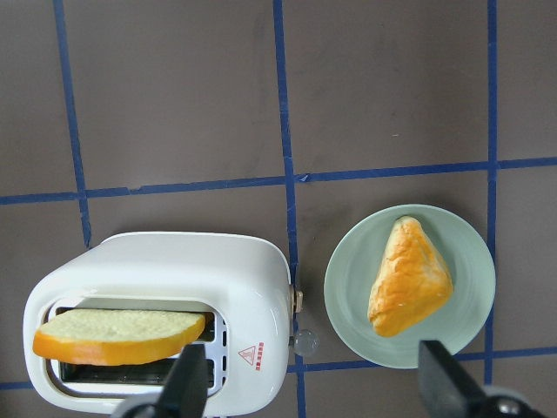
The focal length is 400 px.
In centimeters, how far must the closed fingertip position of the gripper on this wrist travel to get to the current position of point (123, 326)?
17.8

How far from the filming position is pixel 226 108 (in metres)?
0.46

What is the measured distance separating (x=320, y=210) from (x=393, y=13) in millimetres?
234

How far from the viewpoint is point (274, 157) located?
0.47 m

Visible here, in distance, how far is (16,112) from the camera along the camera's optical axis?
46.0 centimetres

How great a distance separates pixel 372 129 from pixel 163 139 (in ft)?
0.79

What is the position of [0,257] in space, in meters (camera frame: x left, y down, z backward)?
(0.345, 0.062, -0.487)

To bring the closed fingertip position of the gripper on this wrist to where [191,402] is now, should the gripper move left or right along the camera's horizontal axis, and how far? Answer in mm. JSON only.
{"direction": "left", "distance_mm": 39}

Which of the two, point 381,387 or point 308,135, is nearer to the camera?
point 308,135

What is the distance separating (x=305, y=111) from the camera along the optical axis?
461 mm

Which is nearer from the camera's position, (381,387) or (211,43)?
(211,43)

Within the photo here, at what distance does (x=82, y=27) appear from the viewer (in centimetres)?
44.6

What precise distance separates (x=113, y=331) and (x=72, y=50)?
0.34 m

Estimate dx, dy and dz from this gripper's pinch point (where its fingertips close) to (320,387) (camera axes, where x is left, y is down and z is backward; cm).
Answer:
(-3.6, 17.0, -35.0)

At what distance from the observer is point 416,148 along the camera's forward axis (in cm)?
46.7

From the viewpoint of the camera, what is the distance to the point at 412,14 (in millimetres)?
444

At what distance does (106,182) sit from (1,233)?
0.15 m

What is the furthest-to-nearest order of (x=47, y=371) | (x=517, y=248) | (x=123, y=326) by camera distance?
(x=517, y=248)
(x=47, y=371)
(x=123, y=326)

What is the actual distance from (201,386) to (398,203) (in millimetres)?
383

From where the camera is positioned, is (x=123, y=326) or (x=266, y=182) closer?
(x=123, y=326)

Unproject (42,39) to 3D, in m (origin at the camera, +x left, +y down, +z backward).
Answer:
(0.270, -0.187, -0.447)

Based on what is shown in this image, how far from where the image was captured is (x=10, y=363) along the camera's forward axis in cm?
51.0

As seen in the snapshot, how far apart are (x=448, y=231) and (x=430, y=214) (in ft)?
0.10

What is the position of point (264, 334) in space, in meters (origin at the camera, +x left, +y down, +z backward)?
(0.016, 0.105, -0.329)

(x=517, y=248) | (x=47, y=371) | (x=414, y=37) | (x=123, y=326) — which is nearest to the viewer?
(x=123, y=326)

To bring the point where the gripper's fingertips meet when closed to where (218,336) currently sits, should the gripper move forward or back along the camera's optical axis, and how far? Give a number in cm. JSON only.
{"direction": "forward", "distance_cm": 17.4}

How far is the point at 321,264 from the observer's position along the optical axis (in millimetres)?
487
